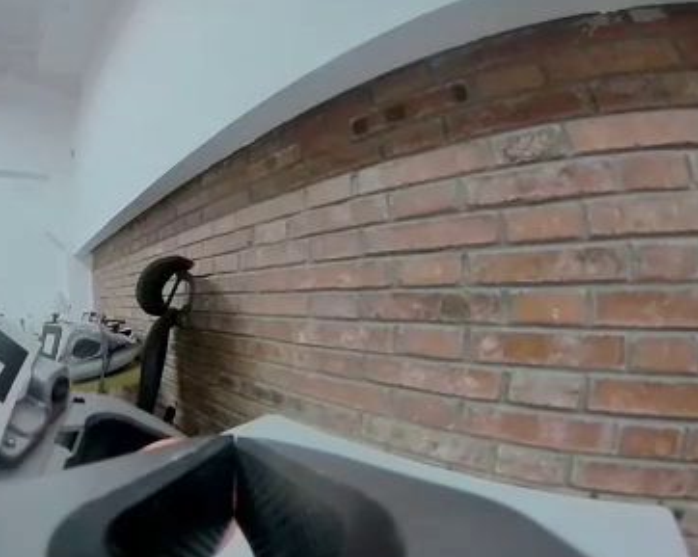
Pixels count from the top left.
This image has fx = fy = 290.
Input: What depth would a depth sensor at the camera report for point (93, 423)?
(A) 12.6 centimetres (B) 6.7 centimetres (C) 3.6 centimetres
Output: (A) 12.6 centimetres
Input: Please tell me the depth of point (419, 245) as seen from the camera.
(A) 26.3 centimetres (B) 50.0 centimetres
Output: (B) 50.0 centimetres
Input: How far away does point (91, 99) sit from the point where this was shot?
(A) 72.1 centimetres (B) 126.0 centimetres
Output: (B) 126.0 centimetres
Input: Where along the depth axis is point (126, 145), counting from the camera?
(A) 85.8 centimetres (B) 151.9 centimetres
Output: (A) 85.8 centimetres
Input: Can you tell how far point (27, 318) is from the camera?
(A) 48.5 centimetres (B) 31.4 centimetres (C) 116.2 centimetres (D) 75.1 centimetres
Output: (C) 116.2 centimetres
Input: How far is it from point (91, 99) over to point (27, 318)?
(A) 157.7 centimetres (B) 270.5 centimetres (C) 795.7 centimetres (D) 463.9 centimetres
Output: (A) 157.7 centimetres
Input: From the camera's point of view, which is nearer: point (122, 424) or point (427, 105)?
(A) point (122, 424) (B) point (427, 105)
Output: (A) point (122, 424)
